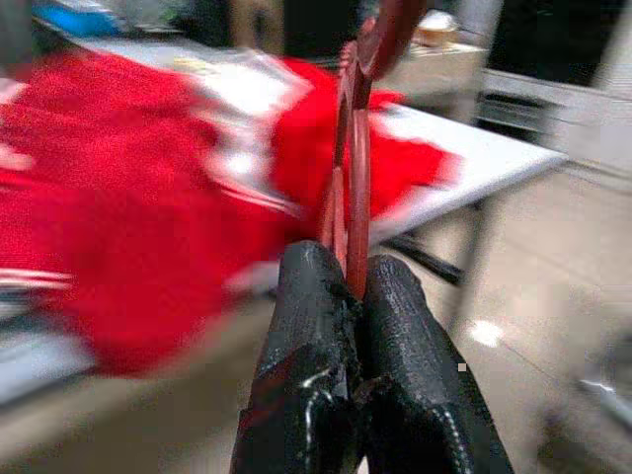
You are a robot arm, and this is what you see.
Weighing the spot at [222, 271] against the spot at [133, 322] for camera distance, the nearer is the spot at [133, 322].
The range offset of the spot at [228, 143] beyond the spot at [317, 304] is twenty-nine centimetres.
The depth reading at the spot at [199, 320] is twenty-one centimetres.
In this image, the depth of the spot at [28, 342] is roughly twenty-two centimetres.
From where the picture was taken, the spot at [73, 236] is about twenty-one centimetres away.
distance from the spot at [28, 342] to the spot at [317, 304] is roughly twenty-two centimetres
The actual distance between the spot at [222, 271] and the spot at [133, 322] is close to six centimetres.
